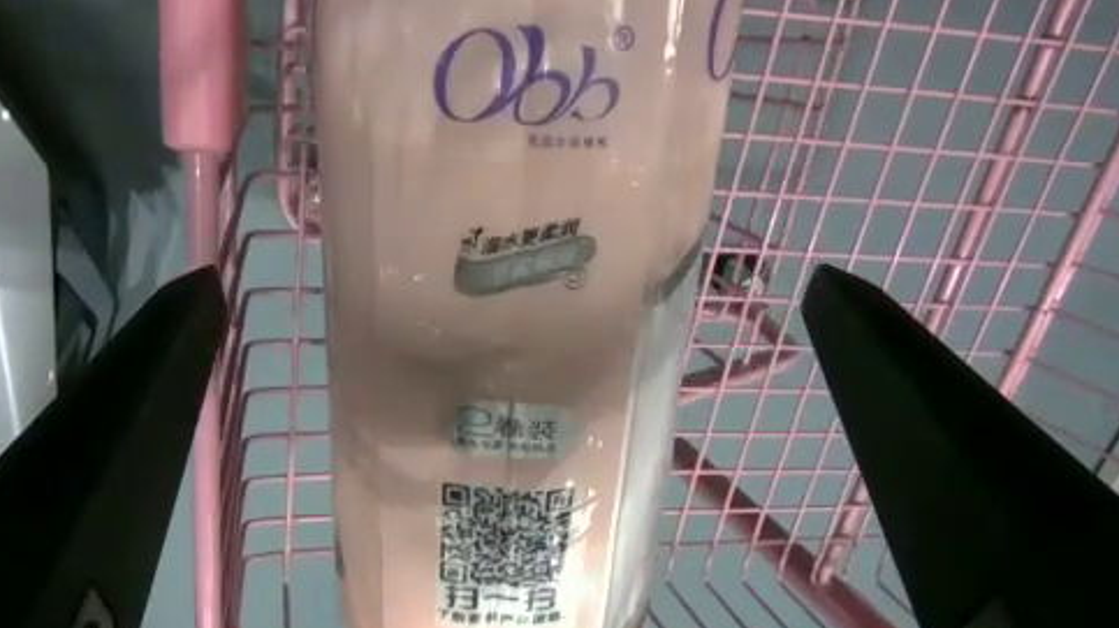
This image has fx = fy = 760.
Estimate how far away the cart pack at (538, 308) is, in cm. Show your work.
True size ≈ 7.0 cm
Opposite edges: (327, 308), (686, 308)
Apparent size = 686 - 327 = 359 px
Depth = focal length × true size / apparent size = 760 × 7.0 / 359 = 14.8 cm
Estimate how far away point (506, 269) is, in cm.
12.9
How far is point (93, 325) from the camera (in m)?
0.731
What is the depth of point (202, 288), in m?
0.123
